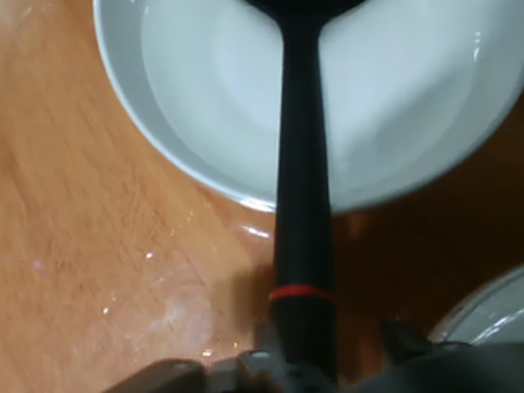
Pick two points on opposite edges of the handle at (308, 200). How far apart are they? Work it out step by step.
True span ≈ 1.9 cm
Opposite edges: (277, 200), (329, 200)
Span in pixels = 329 - 277 = 52 px
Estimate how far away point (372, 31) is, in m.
0.35
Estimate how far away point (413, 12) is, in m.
0.35
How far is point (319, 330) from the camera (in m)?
0.23
